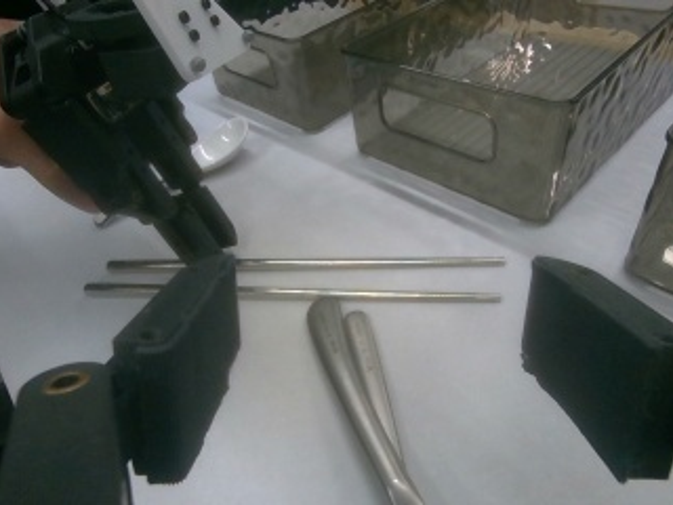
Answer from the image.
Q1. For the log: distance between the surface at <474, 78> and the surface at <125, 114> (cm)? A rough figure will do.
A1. 29 cm.

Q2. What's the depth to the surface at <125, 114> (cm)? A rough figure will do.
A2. 22 cm.

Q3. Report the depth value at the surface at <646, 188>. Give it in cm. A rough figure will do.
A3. 27 cm.

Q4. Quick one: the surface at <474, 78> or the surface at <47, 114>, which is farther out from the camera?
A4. The surface at <474, 78>.

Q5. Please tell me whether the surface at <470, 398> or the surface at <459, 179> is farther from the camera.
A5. The surface at <459, 179>.

